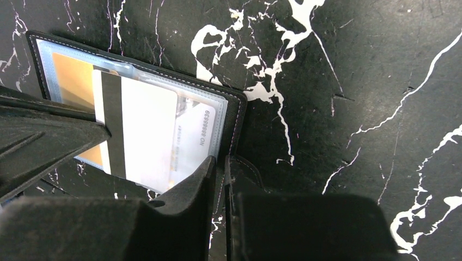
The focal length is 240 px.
<question>Distance of the white card near (147, 130) from the gripper fingertips?
A. 2.0 inches B. 3.2 inches</question>
<answer>A.</answer>
<question>Lateral offset, tool tip to the tan card near (73, 81)?
A. 3.9 inches to the right B. 3.9 inches to the left</question>
<answer>B.</answer>
